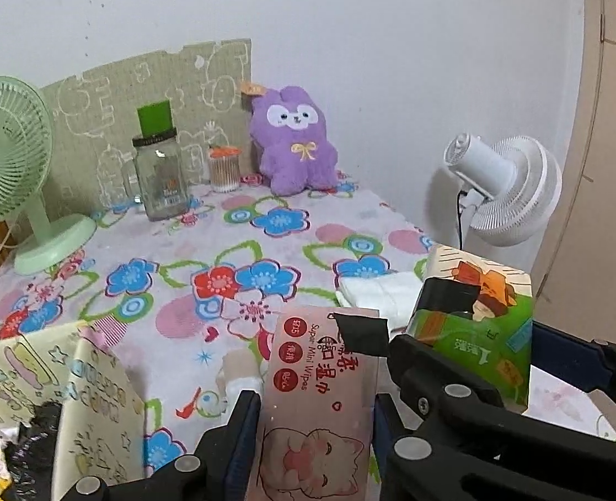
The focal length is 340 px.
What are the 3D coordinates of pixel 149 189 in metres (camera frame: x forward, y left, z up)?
(0.485, 0.245, 0.103)

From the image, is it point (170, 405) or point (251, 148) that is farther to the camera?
point (251, 148)

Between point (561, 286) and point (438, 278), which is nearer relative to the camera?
point (438, 278)

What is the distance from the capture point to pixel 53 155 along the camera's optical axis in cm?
50.6

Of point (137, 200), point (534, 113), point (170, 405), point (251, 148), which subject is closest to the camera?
point (170, 405)

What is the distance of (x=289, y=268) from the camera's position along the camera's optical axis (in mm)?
386

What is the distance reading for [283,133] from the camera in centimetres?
55.5

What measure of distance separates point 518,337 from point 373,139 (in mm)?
690

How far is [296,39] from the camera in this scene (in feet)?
1.892

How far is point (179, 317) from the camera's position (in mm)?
320

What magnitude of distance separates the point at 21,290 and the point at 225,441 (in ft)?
1.678

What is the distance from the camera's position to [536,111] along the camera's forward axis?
84.2cm

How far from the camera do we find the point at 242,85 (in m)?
0.585

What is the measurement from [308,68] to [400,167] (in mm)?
331

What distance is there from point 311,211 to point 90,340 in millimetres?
386

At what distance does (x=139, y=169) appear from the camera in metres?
0.471

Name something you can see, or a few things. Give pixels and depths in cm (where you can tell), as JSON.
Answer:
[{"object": "purple plush toy", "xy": [295, 142], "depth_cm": 55.5}, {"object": "green pack", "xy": [475, 336], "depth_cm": 11.7}, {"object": "cotton-swab tub", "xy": [224, 170], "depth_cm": 58.2}, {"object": "folded white cloth", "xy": [381, 294], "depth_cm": 29.7}, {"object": "yellow fabric storage box", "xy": [100, 402], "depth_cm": 15.2}, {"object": "glass jar", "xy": [157, 175]}]

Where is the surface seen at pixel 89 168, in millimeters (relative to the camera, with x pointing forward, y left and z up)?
(550, 420, 180)
